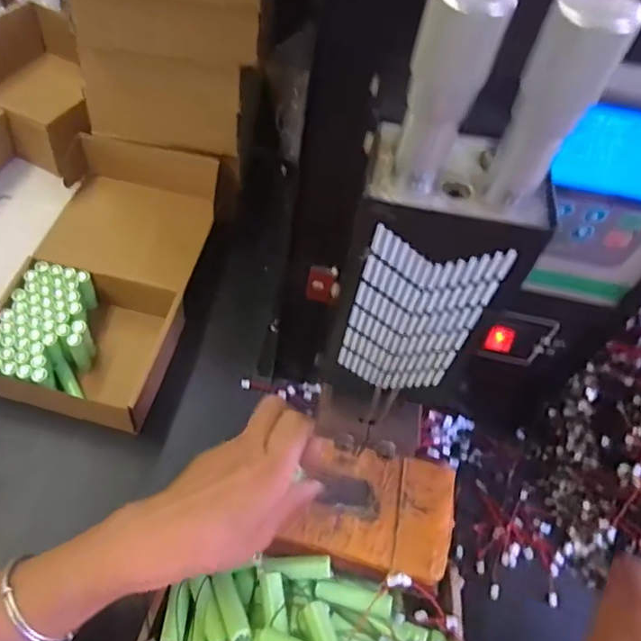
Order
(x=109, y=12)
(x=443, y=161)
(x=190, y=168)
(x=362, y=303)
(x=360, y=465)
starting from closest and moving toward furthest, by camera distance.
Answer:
(x=443, y=161) < (x=362, y=303) < (x=360, y=465) < (x=109, y=12) < (x=190, y=168)

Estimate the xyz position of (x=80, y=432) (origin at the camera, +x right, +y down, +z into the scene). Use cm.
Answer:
(-20.8, 9.7, 44.8)

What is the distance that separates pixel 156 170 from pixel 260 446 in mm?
336

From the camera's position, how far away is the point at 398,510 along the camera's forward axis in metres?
0.382

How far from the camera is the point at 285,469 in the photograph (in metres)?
0.327

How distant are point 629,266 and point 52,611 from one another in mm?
399

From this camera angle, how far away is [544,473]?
0.512 metres

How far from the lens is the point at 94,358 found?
20.41 inches

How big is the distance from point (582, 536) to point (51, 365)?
476mm

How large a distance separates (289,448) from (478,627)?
24.4 centimetres

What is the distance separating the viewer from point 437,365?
270 mm

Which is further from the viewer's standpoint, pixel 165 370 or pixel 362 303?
pixel 165 370

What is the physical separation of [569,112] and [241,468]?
0.239m

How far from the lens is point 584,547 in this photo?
47.6 cm

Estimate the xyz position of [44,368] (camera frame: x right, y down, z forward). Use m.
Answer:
(-0.246, 0.044, 0.460)

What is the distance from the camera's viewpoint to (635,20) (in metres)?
0.158

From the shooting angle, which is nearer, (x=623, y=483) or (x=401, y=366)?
(x=401, y=366)

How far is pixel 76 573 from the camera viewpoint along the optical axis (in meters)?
0.305

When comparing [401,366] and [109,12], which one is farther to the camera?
[109,12]

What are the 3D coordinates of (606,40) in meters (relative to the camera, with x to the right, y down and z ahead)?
(0.075, -0.074, 0.161)

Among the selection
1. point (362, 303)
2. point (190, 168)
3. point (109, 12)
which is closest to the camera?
point (362, 303)

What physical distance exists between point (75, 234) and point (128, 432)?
0.211 metres

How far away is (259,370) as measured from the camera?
54.9cm
